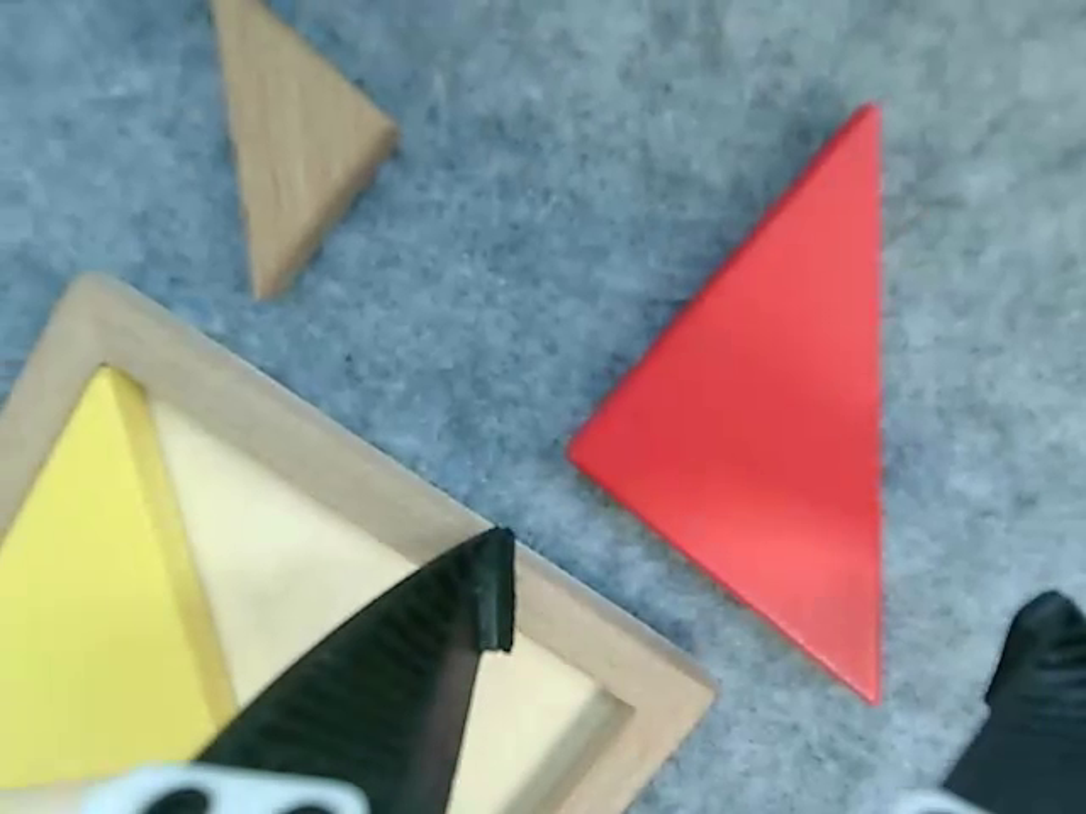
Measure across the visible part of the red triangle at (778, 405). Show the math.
True size ≈ 4.4 cm
Endpoints: (599, 406), (879, 405)
Apparent size = sqrt((879 - 599)^2 + (406 - 405)^2) = 280 px
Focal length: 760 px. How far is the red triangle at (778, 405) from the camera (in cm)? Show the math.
Depth = focal length * true size / apparent size = 760 * 4.4 / 280 = 11.9 cm
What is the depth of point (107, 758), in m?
0.134
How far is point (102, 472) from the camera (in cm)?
12.3
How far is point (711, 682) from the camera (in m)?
0.133
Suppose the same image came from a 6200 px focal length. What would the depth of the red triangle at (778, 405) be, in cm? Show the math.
Depth = focal length * true size / apparent size = 6200 * 4.4 / 280 = 97.4 cm
